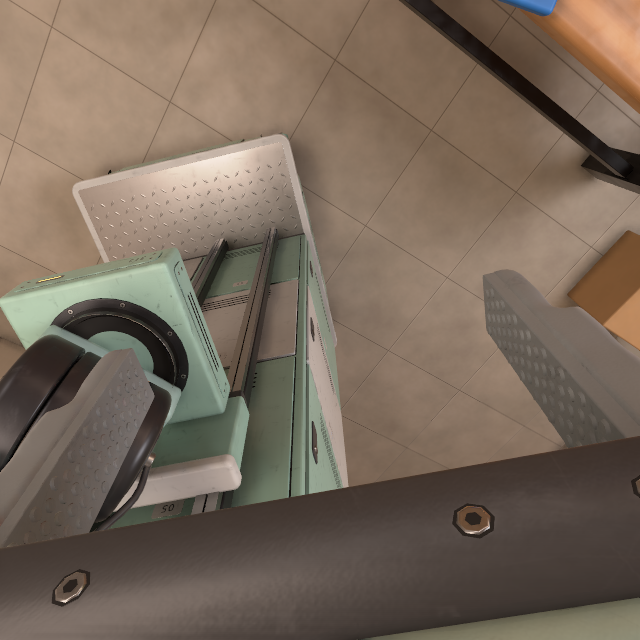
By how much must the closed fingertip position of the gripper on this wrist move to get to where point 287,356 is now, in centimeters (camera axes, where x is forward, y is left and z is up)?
(57.2, 4.6, -4.9)

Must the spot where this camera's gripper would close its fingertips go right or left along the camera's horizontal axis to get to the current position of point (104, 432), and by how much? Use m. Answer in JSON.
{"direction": "left", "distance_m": 0.054}

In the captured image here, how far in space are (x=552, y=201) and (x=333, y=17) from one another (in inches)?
31.82

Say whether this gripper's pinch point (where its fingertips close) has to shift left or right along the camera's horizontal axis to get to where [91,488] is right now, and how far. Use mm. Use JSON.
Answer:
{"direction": "left", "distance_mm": 53}

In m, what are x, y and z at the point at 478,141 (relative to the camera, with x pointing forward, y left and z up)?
(1.344, -0.446, 0.502)

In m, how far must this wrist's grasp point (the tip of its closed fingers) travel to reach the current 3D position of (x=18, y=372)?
0.282

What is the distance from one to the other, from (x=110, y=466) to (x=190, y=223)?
1217 mm

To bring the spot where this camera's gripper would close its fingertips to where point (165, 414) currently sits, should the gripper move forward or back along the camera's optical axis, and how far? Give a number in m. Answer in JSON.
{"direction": "forward", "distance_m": 0.235}

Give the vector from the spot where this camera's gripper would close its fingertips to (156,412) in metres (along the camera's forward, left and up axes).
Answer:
(0.227, 0.127, -0.068)

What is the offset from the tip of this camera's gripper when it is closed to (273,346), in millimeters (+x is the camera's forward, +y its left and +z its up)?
(601, 70, -36)

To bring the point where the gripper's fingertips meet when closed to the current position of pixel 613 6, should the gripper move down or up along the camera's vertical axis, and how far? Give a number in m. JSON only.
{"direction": "up", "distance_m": 0.383}

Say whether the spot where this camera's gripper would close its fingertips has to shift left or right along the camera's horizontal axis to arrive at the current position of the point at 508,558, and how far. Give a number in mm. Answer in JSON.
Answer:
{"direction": "right", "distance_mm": 24}

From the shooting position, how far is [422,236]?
1468 mm

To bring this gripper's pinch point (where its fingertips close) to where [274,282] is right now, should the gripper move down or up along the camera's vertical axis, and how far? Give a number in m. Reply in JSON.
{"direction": "up", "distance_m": 0.084}

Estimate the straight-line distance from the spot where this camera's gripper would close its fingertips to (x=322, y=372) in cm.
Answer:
75.1

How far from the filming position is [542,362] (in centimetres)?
10.9

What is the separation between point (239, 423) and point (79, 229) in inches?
46.75

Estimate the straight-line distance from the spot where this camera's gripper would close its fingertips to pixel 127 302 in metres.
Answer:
0.350

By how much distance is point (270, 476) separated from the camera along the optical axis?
50.6 centimetres

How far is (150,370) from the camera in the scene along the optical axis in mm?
490
